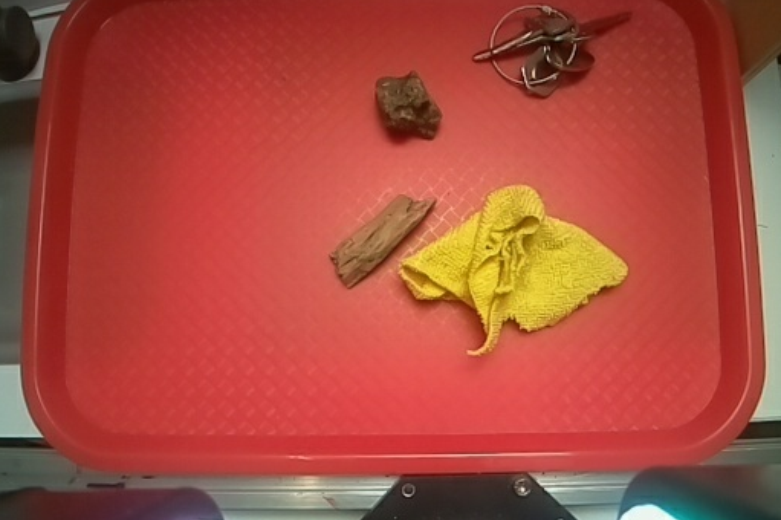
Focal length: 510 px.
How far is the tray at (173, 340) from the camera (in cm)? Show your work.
True span ≈ 40.6 cm
Edge pixels: (31, 216), (754, 216)
Span in the image = 754 - 31 = 723 px
Depth = focal length * true span / span in the image = 510 * 40.6 / 723 = 28.6 cm
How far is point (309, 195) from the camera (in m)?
0.29
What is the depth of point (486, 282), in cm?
25.8
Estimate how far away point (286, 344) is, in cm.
28.0
